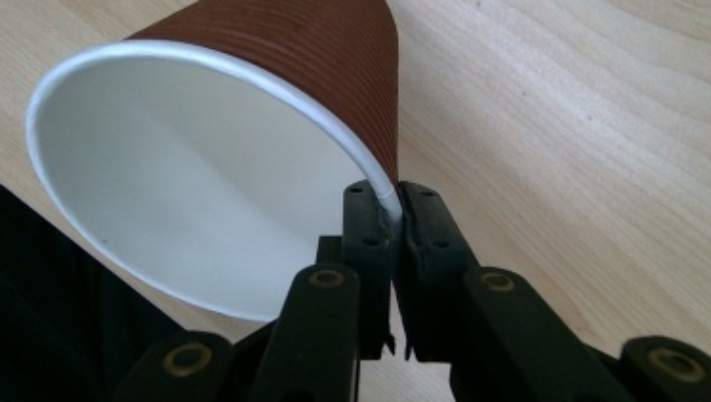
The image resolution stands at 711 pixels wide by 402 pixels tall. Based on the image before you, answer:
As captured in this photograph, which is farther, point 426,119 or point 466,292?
point 426,119

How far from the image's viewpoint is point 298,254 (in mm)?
172

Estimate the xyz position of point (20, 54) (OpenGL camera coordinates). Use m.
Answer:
(-0.165, 0.072, -0.201)

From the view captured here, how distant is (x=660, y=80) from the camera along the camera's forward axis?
7.57 inches

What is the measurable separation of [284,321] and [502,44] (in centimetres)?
17.9

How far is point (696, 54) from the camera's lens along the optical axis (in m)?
0.190

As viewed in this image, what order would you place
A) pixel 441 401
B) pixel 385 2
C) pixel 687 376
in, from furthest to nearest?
1. pixel 441 401
2. pixel 385 2
3. pixel 687 376

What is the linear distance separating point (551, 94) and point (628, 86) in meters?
0.035

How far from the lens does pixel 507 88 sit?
0.196 metres

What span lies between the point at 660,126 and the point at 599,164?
0.033 meters

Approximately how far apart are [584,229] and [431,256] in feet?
0.514

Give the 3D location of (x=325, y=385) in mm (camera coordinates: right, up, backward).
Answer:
(-4, -23, -51)

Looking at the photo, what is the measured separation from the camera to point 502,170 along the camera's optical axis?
7.86 inches

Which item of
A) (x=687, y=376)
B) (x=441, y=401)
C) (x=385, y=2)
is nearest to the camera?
(x=687, y=376)

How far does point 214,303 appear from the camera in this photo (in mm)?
160

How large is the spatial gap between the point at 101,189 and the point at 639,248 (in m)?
0.230

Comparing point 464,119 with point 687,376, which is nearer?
point 687,376

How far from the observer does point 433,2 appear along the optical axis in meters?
0.193

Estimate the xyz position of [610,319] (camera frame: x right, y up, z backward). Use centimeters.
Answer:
(12.7, -5.9, -20.5)

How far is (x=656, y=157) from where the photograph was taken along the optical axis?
196 millimetres

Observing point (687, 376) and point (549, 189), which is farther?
point (549, 189)

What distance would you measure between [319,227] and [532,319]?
122 millimetres

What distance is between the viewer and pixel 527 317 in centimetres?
6.3
